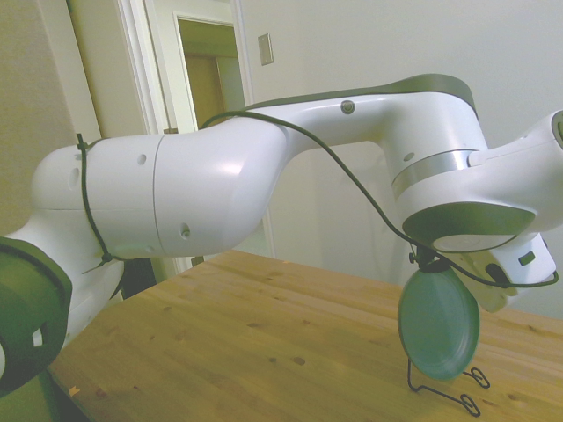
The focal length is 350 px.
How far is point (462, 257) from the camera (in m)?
0.46
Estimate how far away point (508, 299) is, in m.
0.40
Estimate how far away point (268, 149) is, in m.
0.30
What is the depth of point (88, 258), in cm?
27.8
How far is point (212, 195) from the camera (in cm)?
26.5
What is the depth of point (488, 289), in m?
0.44
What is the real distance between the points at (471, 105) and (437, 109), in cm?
4.4
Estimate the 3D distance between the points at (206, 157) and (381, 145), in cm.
20.0
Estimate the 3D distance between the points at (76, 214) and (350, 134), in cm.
26.2
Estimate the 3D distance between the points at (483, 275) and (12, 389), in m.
0.49
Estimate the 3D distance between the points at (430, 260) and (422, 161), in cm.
28.2
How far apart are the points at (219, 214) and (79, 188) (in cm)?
10.5
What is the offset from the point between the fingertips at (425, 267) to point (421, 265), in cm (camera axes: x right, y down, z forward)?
-1.1, -0.7, -1.4
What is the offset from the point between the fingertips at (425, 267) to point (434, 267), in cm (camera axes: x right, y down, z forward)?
-0.4, -0.7, -4.4
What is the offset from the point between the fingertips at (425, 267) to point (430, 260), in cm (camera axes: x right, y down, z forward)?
-1.0, -1.8, -4.3
